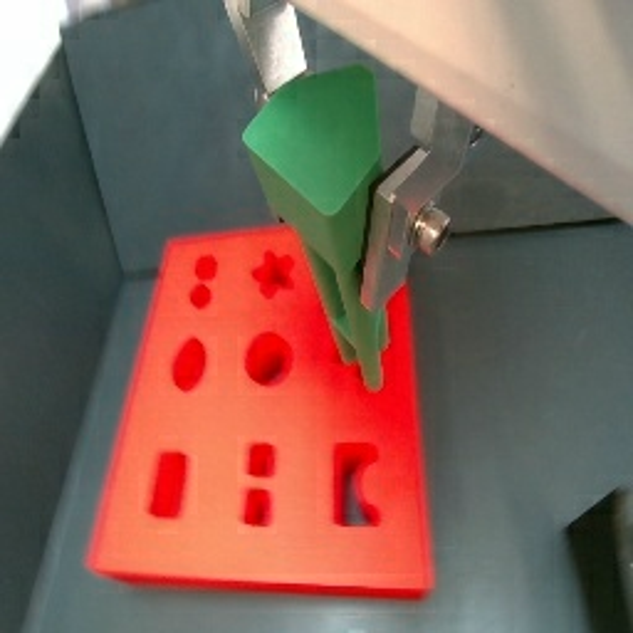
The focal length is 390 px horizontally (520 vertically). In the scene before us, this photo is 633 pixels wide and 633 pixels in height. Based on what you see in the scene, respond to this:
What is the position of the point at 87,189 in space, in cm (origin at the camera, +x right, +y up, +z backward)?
(-24.2, 10.7, -42.0)

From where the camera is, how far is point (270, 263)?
14.20 inches

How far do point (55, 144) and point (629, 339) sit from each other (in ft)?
1.794

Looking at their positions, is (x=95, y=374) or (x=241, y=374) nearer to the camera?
(x=241, y=374)

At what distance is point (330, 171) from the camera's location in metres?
0.110

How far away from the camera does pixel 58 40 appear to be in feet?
1.324

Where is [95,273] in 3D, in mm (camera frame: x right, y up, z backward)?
(-230, 37, -414)

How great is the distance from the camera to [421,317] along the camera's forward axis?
1.181ft

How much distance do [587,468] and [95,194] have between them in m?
0.503

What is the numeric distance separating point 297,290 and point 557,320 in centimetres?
22.7

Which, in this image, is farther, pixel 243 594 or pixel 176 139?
pixel 176 139

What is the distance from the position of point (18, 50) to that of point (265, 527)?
41.1 centimetres

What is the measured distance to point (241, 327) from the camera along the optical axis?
331mm

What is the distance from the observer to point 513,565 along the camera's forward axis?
0.871 ft

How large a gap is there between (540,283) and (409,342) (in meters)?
0.152

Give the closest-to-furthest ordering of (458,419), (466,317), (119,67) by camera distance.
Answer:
(458,419) → (466,317) → (119,67)

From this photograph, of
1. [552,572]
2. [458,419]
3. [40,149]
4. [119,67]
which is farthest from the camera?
[119,67]

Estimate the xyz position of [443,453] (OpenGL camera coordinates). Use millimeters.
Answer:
(107, -80, -305)

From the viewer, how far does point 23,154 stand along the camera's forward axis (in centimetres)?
35.8

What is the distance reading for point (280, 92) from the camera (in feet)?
0.407

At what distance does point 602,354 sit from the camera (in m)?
0.315

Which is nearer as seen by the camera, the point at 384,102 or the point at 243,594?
the point at 243,594

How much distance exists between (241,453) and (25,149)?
0.301m
